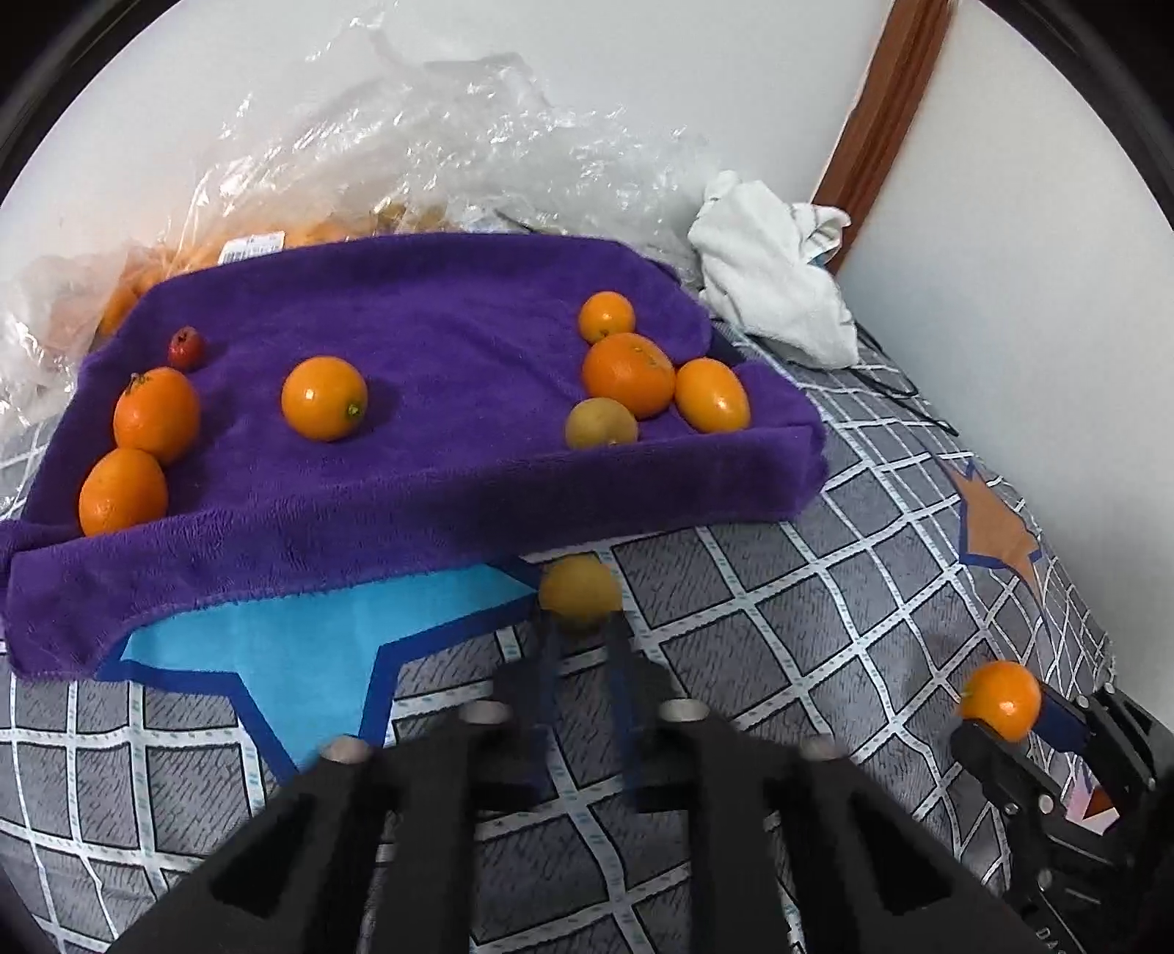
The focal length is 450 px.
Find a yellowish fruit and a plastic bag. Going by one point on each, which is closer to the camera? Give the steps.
Yellowish fruit: pixel (580, 591), depth: about 12.6 cm
Plastic bag: pixel (486, 124), depth: about 26.3 cm
Depths: 12.6 < 26.3
Closer to the camera: yellowish fruit
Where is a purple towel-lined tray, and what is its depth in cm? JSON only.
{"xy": [462, 339], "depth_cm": 21.7}
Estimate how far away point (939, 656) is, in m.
0.155
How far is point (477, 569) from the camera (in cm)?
14.3
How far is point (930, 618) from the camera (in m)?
0.168
